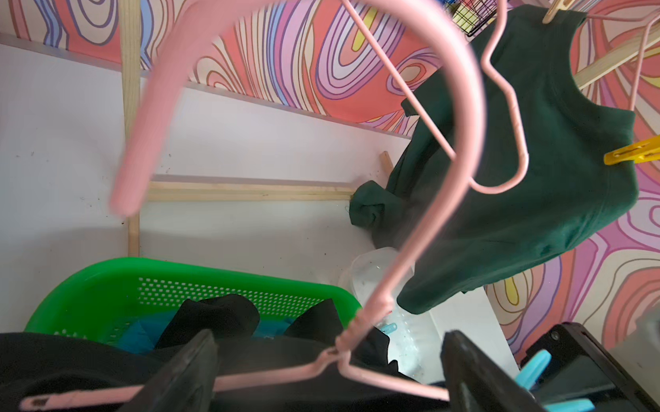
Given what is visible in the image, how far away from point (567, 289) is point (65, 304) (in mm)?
916

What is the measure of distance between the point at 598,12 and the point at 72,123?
3.506 ft

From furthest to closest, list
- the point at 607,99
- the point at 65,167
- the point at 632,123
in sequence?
1. the point at 607,99
2. the point at 65,167
3. the point at 632,123

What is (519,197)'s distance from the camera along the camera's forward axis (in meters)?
0.365

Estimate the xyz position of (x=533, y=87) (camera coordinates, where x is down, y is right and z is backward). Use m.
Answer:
(-0.166, 0.301, -0.391)

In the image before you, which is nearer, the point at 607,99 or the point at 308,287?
the point at 308,287

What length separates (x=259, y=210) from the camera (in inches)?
19.66

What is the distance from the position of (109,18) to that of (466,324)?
0.930 meters

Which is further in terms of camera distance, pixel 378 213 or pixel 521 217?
pixel 378 213

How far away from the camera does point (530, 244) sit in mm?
322

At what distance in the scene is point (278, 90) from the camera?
0.649 metres

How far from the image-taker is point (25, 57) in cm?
39.9

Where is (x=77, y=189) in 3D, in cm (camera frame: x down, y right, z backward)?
(-2.1, -35.2, -36.4)

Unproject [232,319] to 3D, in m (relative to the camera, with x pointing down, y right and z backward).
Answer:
(0.115, -0.107, -0.293)

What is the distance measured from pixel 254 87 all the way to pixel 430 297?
0.560 m

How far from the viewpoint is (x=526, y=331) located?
2.371 feet

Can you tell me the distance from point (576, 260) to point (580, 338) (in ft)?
1.894

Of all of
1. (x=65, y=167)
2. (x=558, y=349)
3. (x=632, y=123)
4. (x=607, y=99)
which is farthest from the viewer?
(x=607, y=99)

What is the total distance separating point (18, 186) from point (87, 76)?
21.1cm

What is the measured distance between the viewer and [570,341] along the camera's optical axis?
0.207 m

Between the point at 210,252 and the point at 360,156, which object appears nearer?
the point at 210,252

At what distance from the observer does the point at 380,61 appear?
662 mm

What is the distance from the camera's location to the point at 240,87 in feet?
2.008
